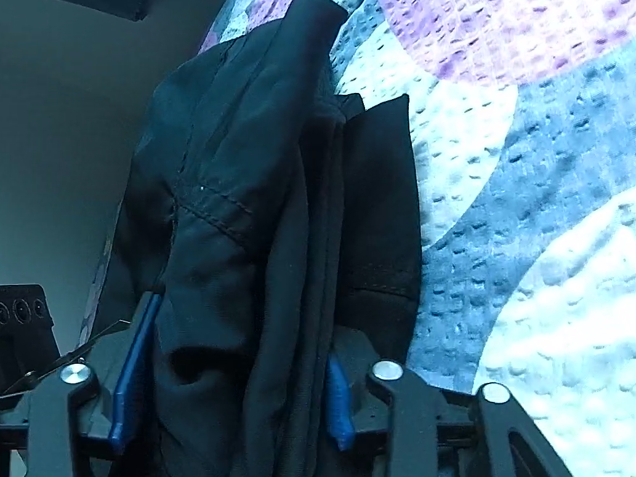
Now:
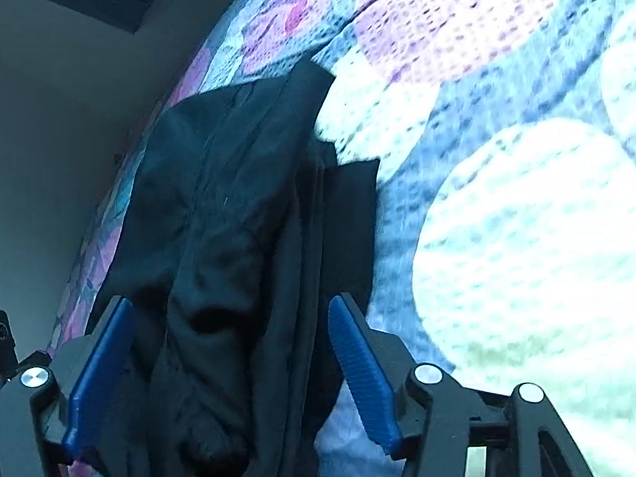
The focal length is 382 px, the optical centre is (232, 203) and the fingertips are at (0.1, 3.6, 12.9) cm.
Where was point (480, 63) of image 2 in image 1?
[582, 55]
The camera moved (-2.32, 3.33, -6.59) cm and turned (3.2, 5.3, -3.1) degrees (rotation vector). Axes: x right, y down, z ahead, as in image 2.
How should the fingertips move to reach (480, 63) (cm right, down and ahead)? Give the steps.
Same point in image 1: (582, 55)
Lens distortion: too large to triangulate
Estimated depth: about 14.2 cm
Right of the camera: about 11.6 cm
Down from the camera: about -6.5 cm
Offset = (right, down, depth) - fingertips = (11.6, -6.5, 14.2) - (0.1, 3.6, 12.9) = (11.5, -10.1, 1.3) cm
Between the fingers? no
